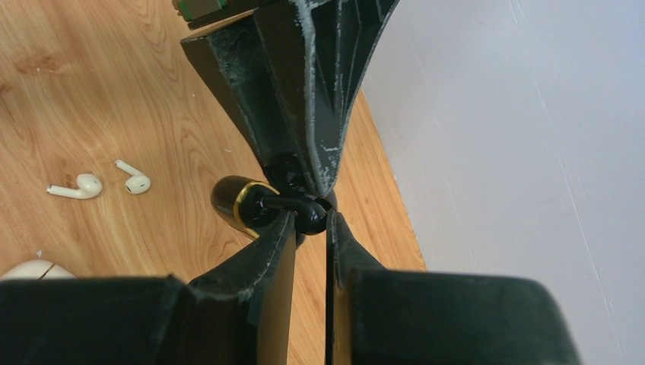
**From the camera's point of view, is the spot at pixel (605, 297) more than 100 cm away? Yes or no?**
no

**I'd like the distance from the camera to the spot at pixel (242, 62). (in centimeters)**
Looks like 13.6 cm.

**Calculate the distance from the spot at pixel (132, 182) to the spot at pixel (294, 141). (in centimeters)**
Roughly 19.1 cm in a straight line.

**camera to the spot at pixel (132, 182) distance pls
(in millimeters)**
Looks like 261 mm.

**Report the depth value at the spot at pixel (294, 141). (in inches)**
Depth: 5.2 in.

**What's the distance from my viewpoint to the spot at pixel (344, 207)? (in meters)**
I'd estimate 0.456 m.

